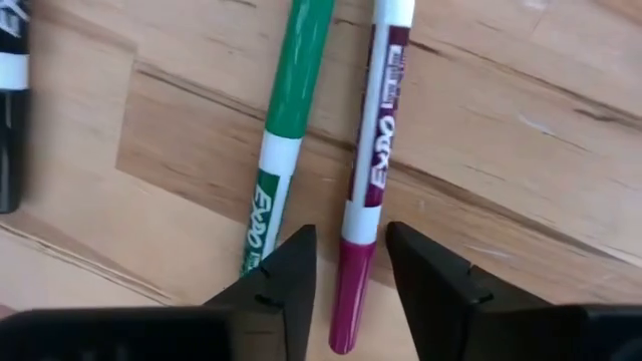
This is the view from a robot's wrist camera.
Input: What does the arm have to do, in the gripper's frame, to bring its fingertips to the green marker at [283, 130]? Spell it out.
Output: left: two centimetres / up: four centimetres / back: zero centimetres
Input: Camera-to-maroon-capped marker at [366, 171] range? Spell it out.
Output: nine centimetres
